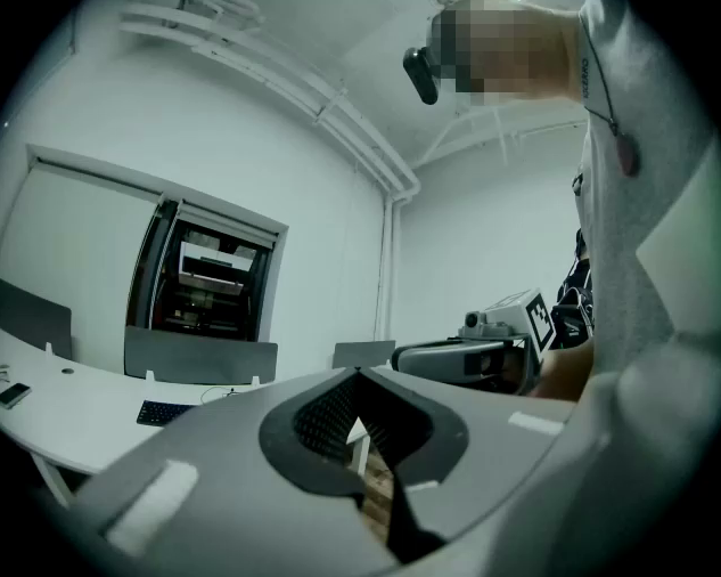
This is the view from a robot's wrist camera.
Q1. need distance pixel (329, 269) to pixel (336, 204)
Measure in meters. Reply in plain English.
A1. Straight line: 0.62m.

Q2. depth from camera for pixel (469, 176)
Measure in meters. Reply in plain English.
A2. Pixel (469, 176) sits about 1.61m away.

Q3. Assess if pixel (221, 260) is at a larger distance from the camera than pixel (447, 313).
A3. no

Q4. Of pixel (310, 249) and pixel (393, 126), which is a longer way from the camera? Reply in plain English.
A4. Looks like pixel (393, 126).

